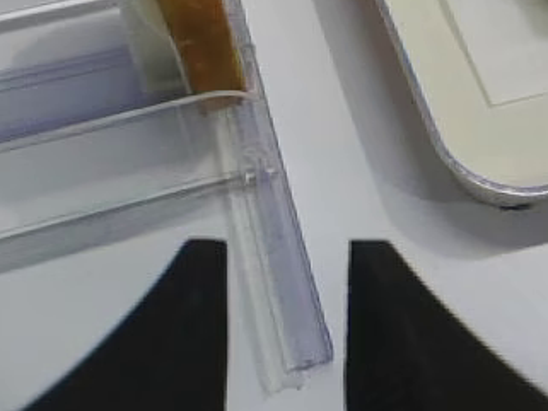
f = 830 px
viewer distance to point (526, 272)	29.8 centimetres
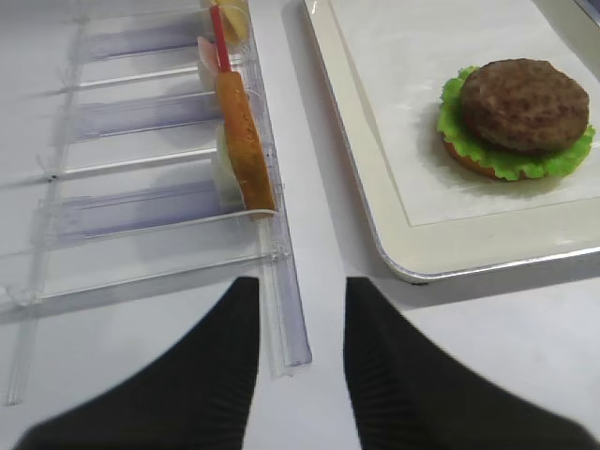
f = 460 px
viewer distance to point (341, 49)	44.9 centimetres
